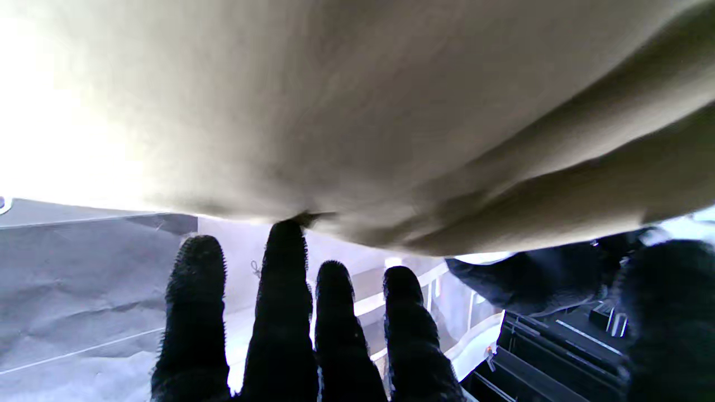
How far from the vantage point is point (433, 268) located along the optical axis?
35.80 inches

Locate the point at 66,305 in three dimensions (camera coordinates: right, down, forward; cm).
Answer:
(-36.2, 12.9, 38.3)

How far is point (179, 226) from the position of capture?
1.510 feet

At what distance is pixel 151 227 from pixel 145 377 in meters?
0.229

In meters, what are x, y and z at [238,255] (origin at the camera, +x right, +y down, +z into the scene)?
(-0.193, 0.088, 0.527)

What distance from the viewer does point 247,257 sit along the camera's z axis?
538mm

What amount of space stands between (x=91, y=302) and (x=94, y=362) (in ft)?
0.283

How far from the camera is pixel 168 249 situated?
17.90 inches

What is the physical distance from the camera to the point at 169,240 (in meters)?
0.455

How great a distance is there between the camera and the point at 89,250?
1.306ft

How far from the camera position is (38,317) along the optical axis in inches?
14.33

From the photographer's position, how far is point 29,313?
358 millimetres

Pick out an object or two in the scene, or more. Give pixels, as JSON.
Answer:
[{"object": "brown cloth", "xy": [391, 111]}]

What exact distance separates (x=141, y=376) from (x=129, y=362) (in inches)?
1.19

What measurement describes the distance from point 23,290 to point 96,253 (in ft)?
0.258
